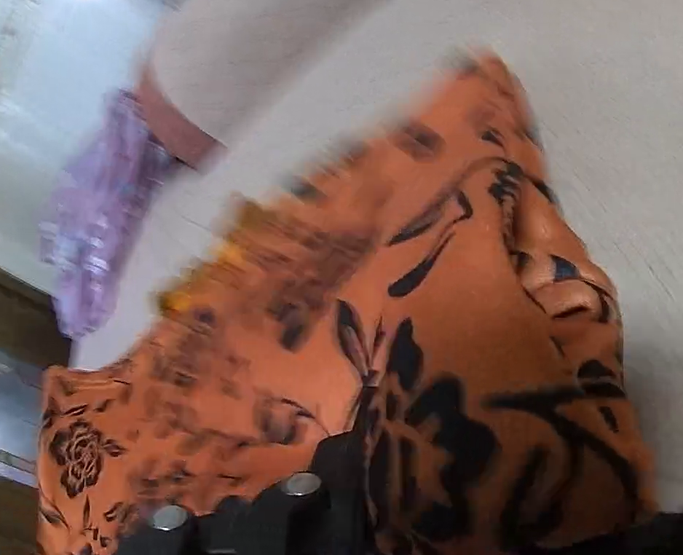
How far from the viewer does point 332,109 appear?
1.203 feet

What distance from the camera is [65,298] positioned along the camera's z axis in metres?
0.774

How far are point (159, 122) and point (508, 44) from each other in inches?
23.11

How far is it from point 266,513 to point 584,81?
20.9cm

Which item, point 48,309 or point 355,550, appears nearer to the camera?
point 355,550

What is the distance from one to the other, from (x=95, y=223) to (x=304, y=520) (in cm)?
77.4

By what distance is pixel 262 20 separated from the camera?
0.518 meters

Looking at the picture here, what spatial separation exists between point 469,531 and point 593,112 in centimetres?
17.5

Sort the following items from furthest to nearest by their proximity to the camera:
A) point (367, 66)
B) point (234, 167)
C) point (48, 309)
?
point (48, 309), point (234, 167), point (367, 66)

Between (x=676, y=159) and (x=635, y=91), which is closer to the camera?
(x=676, y=159)

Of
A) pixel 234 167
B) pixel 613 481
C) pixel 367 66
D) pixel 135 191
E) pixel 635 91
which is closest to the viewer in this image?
pixel 613 481

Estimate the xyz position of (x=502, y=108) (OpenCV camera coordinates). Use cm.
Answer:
(7.5, -8.2, 19.4)

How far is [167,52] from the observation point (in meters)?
0.585

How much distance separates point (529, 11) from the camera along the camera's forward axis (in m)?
0.225

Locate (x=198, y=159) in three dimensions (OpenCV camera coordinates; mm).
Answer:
(-231, -182, 667)

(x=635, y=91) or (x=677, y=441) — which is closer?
(x=677, y=441)

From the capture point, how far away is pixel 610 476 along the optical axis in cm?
5.6

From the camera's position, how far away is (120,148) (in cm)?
70.1

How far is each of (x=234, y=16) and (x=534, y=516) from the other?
0.632 meters

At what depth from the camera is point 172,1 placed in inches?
24.38

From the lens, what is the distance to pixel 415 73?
288mm

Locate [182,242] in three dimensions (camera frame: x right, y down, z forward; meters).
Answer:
(-0.199, -0.042, 0.531)

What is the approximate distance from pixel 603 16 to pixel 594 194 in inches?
4.69
